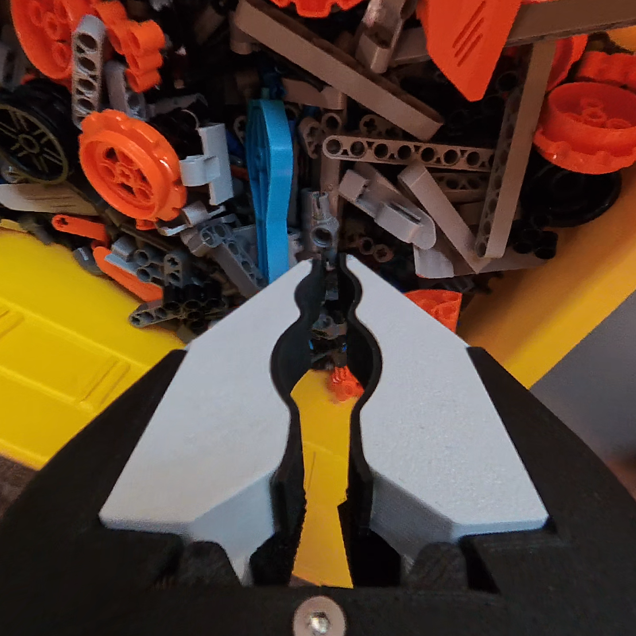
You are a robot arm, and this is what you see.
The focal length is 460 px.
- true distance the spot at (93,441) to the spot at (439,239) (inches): 5.2
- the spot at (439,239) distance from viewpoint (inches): 6.7
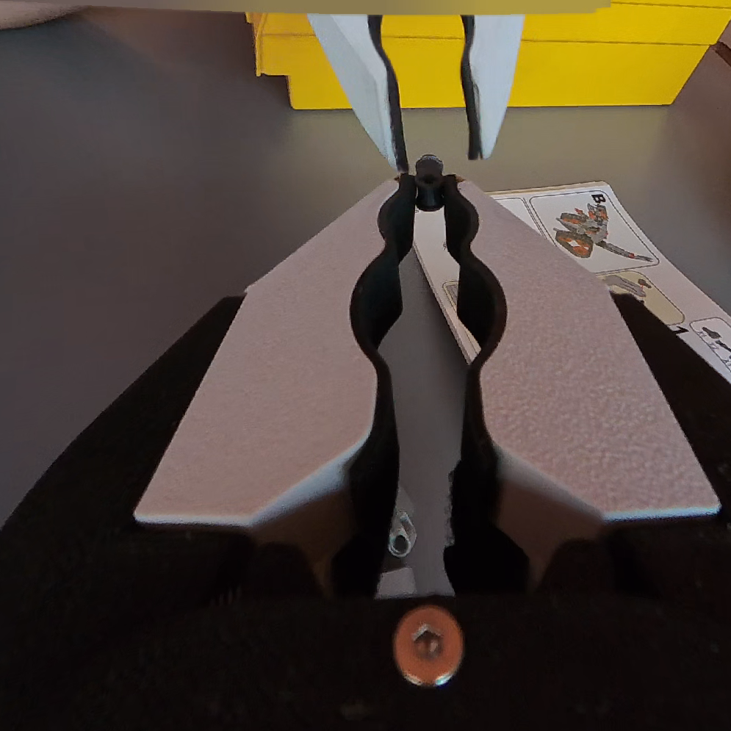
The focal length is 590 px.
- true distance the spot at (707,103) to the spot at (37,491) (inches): 18.0
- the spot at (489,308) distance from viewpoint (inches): 3.8
